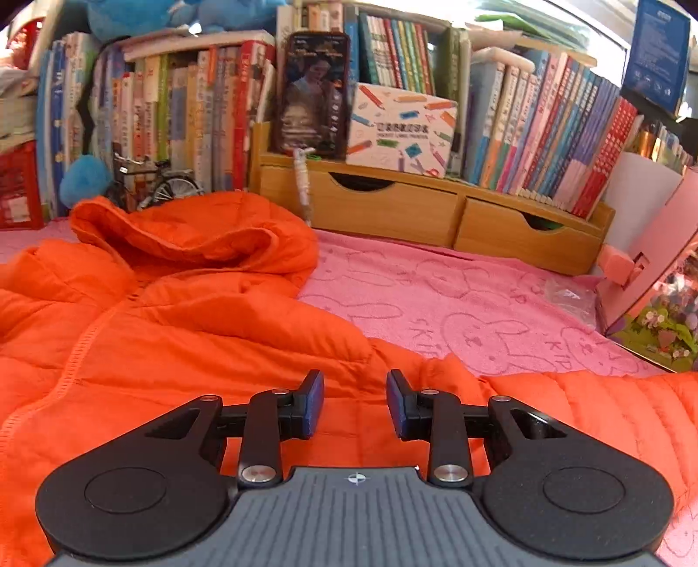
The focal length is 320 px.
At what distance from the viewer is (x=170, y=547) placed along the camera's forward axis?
1.31 inches

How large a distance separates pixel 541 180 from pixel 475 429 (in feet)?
1.23

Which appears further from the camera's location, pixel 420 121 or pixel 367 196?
pixel 367 196

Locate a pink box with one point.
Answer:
(646, 270)

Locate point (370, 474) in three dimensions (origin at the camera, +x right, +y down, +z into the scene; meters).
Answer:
(0.003, 0.034, 0.058)

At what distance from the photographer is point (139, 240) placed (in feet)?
0.72

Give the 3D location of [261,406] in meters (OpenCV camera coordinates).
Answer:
(-0.027, 0.030, 0.085)

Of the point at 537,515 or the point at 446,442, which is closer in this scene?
the point at 537,515

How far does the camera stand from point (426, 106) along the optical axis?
0.30 metres

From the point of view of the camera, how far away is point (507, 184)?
348mm

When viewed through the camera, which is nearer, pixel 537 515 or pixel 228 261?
pixel 537 515

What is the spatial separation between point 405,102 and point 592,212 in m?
0.29

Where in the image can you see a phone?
(316, 94)

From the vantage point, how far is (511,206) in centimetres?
34.9

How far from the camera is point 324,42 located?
0.28 meters

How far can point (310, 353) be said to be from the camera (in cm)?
16.4

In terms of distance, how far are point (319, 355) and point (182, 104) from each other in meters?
0.39

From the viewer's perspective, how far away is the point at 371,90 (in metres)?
0.30

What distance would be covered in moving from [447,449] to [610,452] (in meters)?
0.04
